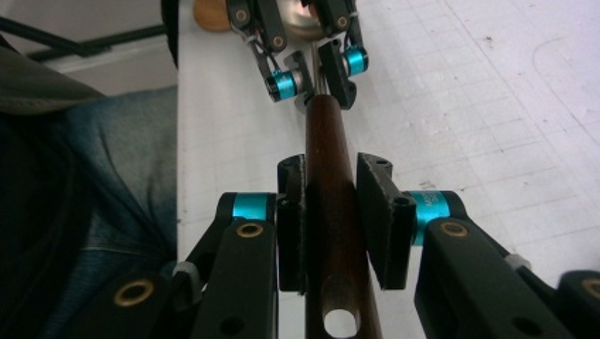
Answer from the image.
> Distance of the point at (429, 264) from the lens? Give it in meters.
About 0.068 m.
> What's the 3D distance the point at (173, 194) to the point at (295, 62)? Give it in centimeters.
About 21.3 cm.
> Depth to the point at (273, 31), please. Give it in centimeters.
About 16.8 cm.
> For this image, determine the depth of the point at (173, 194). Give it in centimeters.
About 31.9 cm.
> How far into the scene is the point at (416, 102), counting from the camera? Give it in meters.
About 0.227 m.
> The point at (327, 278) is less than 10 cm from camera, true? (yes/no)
Yes.
